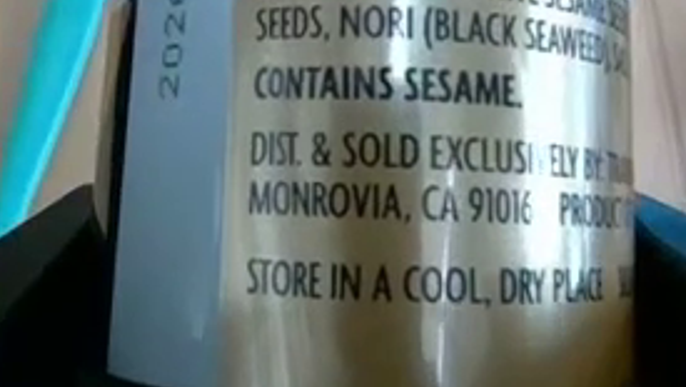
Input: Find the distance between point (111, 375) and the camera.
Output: 7.5 cm.
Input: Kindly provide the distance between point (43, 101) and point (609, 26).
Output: 21.3 cm.
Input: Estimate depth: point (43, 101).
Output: 25.4 cm.
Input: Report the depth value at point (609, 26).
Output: 8.0 cm.
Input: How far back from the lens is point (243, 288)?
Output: 6.9 cm.
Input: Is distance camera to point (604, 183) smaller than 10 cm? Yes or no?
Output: Yes.
